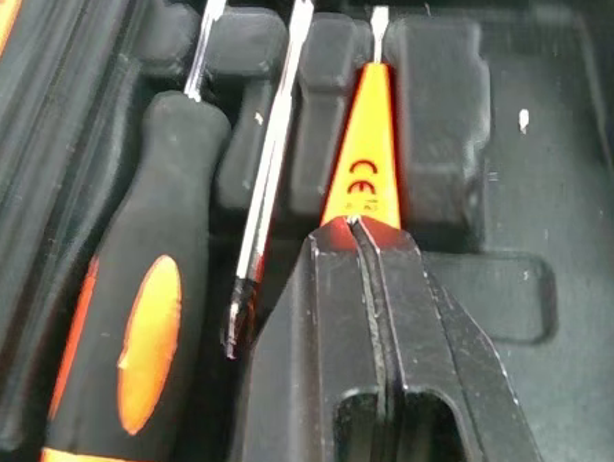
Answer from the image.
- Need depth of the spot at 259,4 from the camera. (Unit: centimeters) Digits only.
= 14.8
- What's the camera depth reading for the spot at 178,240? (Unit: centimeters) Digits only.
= 10.7
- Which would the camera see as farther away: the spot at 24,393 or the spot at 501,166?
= spot at 501,166
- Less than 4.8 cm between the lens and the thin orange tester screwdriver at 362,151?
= No.
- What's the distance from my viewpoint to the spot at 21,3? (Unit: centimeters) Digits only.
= 13.0
